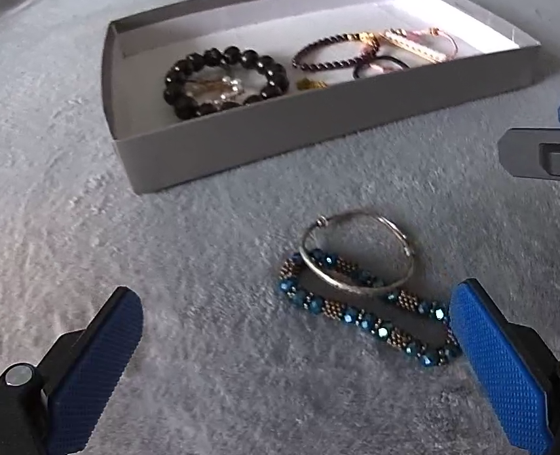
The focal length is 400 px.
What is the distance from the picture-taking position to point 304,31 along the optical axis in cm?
31.5

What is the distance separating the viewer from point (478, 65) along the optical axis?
0.214 metres

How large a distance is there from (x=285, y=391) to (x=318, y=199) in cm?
9.3

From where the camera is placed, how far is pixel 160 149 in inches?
7.06

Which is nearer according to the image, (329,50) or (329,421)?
(329,421)

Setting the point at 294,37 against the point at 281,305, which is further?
the point at 294,37

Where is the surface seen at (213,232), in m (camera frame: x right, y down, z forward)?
(-0.030, 0.003, 0.181)

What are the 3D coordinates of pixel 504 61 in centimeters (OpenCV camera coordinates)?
(14.9, -10.7, 22.1)

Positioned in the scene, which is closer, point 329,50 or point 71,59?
point 329,50

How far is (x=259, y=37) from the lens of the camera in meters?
0.311

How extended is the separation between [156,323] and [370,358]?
8.2 centimetres

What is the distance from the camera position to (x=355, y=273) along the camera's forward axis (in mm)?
159

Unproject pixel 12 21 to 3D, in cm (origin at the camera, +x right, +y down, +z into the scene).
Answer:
(-38.5, -27.4, 42.2)

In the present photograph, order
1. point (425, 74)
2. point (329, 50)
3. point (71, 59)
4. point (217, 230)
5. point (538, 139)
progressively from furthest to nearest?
point (71, 59), point (329, 50), point (425, 74), point (217, 230), point (538, 139)

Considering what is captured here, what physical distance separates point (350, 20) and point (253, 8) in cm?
8.9

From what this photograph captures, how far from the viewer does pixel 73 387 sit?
0.073m

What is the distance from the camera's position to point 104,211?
7.58 inches

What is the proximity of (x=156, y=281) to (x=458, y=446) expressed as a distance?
13.2 centimetres

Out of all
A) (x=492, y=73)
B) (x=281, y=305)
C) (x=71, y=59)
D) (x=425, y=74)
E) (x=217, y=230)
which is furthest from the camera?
(x=71, y=59)

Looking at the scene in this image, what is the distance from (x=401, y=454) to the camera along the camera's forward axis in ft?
0.368

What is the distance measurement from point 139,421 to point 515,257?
0.166 m

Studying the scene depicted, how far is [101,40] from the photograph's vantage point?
1.134 ft

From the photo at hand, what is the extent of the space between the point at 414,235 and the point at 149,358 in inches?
4.78
